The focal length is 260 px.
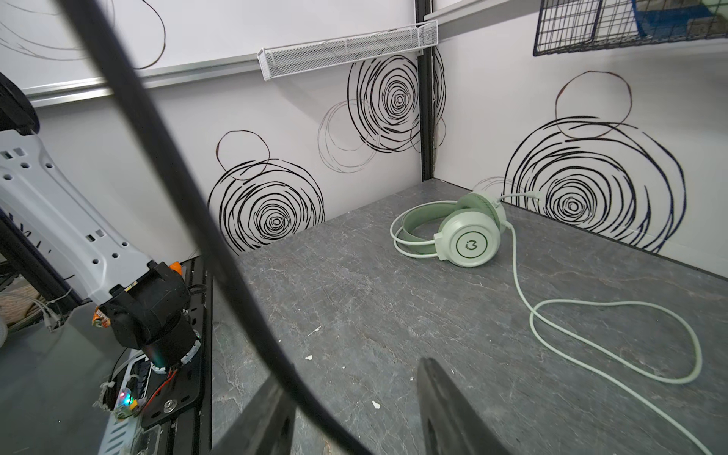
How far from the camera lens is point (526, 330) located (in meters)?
0.35

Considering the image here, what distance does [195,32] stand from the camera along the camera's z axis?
0.52 metres

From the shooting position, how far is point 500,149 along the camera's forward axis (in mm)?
668

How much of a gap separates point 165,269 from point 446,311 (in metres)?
0.42

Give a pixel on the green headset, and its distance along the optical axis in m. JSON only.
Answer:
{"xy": [468, 240], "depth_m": 0.441}

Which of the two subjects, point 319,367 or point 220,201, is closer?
point 319,367

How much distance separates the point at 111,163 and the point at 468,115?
0.87m

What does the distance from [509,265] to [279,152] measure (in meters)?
0.58

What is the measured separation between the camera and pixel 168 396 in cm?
34.9

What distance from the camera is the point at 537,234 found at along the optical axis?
1.715ft

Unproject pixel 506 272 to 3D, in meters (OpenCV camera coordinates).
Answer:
(0.267, 0.077, 0.450)

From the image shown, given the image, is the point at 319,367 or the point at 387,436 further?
the point at 319,367

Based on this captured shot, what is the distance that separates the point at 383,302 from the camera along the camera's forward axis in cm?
43.9

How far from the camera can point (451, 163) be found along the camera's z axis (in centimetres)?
83.3

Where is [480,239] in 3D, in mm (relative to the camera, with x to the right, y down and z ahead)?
(215, 23, 438)

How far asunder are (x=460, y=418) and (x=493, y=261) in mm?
474

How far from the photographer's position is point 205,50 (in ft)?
1.75

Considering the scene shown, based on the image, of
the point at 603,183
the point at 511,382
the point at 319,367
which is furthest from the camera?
the point at 603,183
